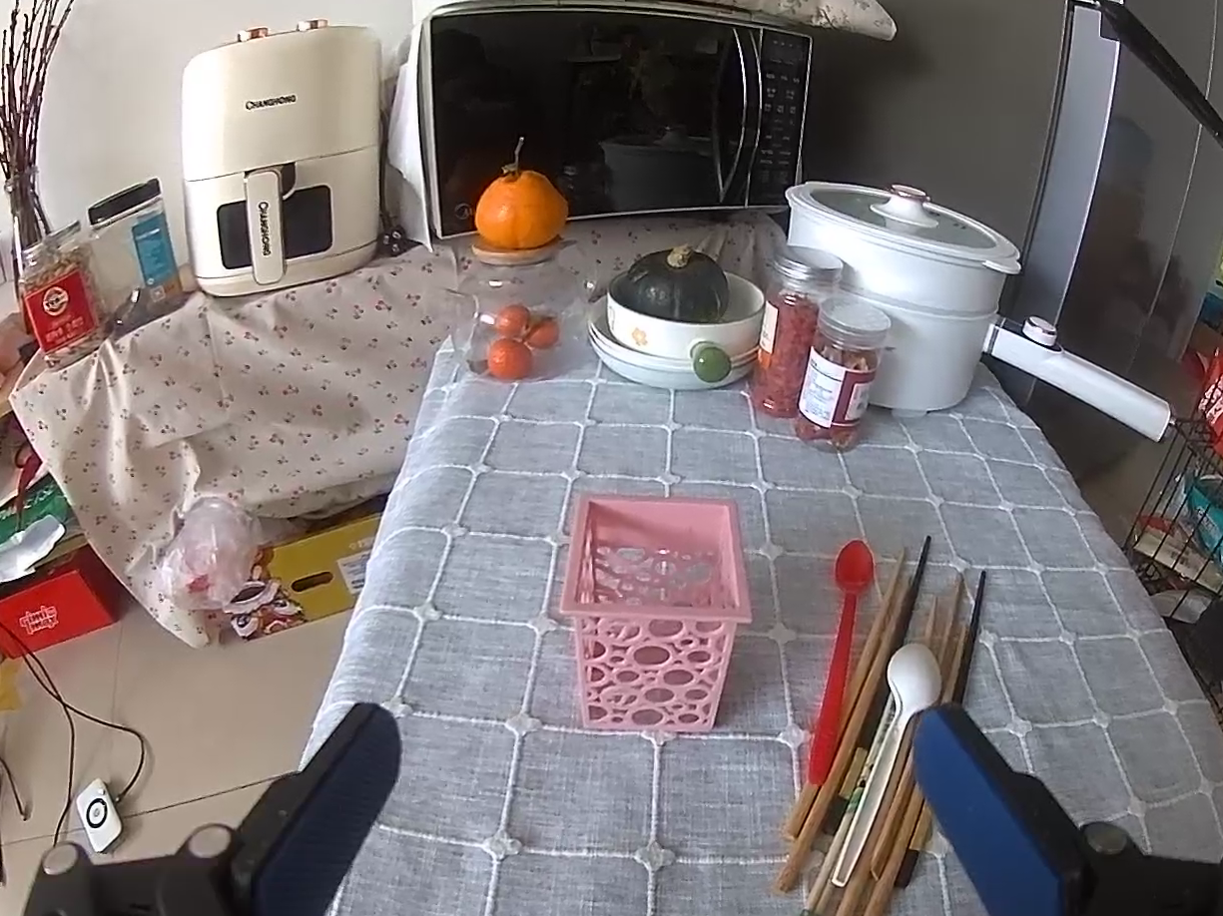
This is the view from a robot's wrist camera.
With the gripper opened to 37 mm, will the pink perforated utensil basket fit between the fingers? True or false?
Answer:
false
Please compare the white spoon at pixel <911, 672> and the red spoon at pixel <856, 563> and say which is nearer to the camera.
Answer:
the white spoon
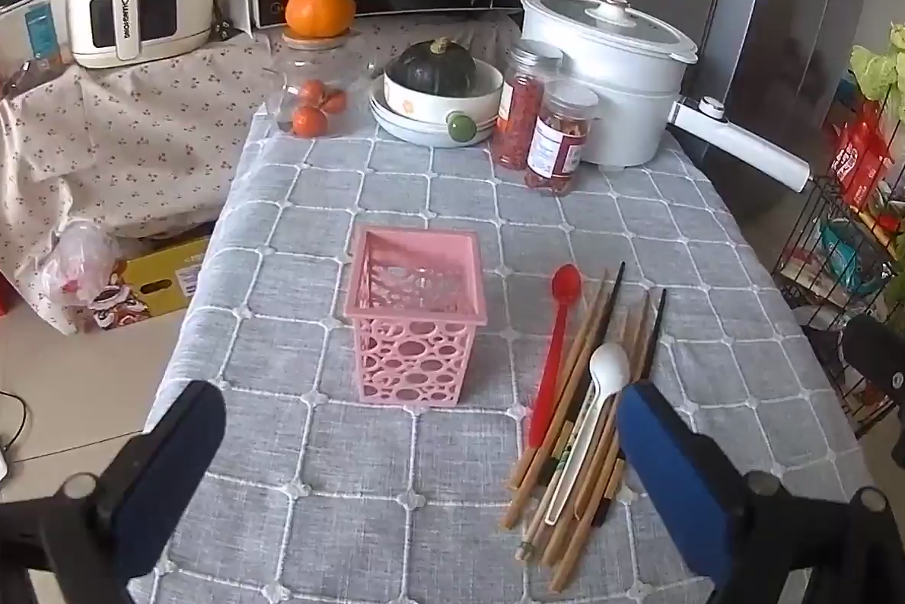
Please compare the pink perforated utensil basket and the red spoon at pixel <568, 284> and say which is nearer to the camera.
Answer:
the pink perforated utensil basket
